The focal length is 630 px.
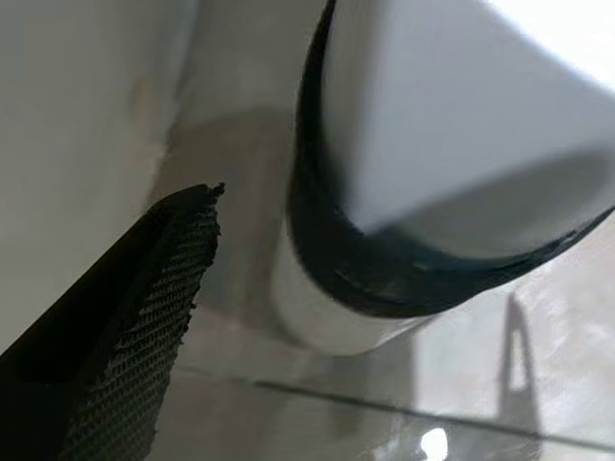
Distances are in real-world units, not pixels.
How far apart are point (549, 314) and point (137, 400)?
0.234 m

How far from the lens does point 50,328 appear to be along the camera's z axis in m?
0.089

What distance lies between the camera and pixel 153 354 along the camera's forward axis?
0.096m

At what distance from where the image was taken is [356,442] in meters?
0.260

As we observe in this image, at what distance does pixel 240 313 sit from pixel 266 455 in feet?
0.196

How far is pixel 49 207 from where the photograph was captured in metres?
0.216

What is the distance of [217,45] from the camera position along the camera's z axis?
1.017 ft

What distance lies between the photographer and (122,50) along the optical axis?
9.97 inches

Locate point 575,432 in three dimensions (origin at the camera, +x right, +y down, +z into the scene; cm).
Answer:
(12.0, 9.1, 26.4)

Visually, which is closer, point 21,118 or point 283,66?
point 21,118

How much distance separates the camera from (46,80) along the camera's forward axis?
20.7 cm

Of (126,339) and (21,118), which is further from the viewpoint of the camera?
(21,118)

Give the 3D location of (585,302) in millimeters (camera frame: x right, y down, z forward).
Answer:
(133, 34, 282)

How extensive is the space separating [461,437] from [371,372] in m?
0.048

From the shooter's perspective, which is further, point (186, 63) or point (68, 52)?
point (186, 63)

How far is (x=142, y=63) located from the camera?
27.1cm

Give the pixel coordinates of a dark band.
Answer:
[395, 273]

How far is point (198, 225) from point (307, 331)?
0.165 metres
